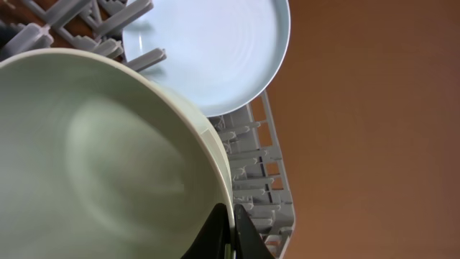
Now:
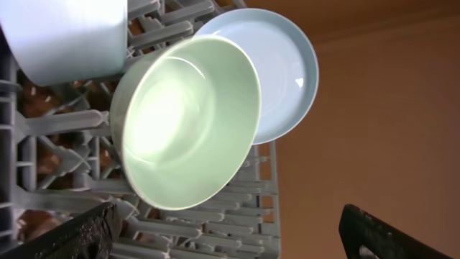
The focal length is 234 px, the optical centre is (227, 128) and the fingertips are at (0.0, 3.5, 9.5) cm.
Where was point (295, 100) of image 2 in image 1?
[268, 49]
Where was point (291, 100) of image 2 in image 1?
[264, 50]
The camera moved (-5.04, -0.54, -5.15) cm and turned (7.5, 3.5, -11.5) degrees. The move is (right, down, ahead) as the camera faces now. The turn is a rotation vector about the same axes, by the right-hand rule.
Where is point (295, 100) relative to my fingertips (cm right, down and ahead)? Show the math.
Same point in image 1: (268, 49)
Lens distortion: small
With the camera's turn undone = (268, 49) rotated by (-7.5, -3.5, 11.5) degrees = (264, 90)
Disparity in x = 264 - 295 = -31 px
Pixels from centre = 264 - 227 = 37 px
Depth = (focal length · move right - pixels from centre · move ahead) / disparity = (234 · (-5.04) - 37 · (-5.15)) / (-31) = (-1179.36 - (-190.55)) / (-31) = -988.81 / (-31) = 31.9 cm
Right of the camera = (x - centre x) · depth / focal length = (295 - 227) · 31.9 / 234 = 9.3 cm
Down from the camera = (y - centre y) · depth / focal length = (100 - 128) · 31.9 / 234 = -3.8 cm
From the fingertips = (right, down, depth) - fingertips = (9.3, -3.8, 31.9) - (0.0, 3.5, 9.5) = (9.3, -7.3, 22.4) cm
If I closed now, would that point be between the fingertips? no
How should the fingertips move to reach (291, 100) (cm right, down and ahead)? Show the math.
Same point in image 1: (264, 50)
Lens distortion: small
With the camera's turn undone = (264, 50) rotated by (-7.5, -3.5, 11.5) degrees = (260, 90)
Disparity in x = 260 - 291 = -31 px
Pixels from centre = 260 - 227 = 33 px
Depth = (focal length · move right - pixels from centre · move ahead) / disparity = (234 · (-5.04) - 33 · (-5.15)) / (-31) = (-1179.36 - (-169.95)) / (-31) = -1009.41 / (-31) = 32.6 cm
Right of the camera = (x - centre x) · depth / focal length = (291 - 227) · 32.6 / 234 = 8.9 cm
Down from the camera = (y - centre y) · depth / focal length = (100 - 128) · 32.6 / 234 = -3.9 cm
From the fingertips = (right, down, depth) - fingertips = (8.9, -3.9, 32.6) - (0.0, 3.5, 9.5) = (8.9, -7.4, 23.1) cm
If I closed now, would that point be between the fingertips? no
